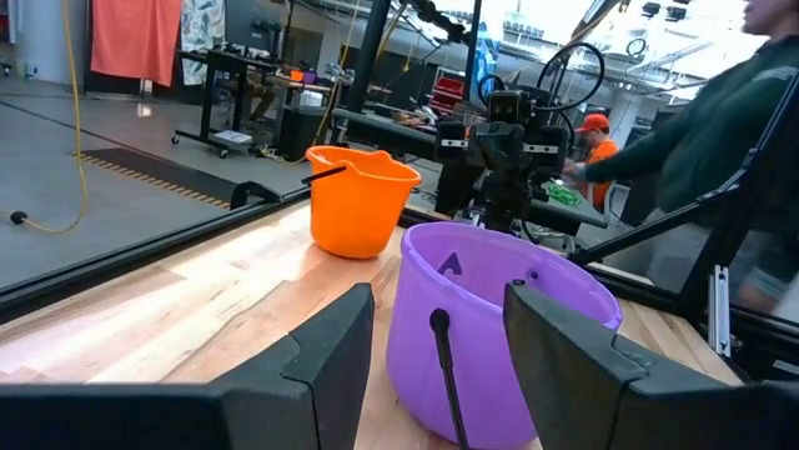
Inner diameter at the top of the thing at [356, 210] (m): 0.155
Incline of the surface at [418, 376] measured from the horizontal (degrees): 83
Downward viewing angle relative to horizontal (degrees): 19
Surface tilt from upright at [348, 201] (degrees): 13
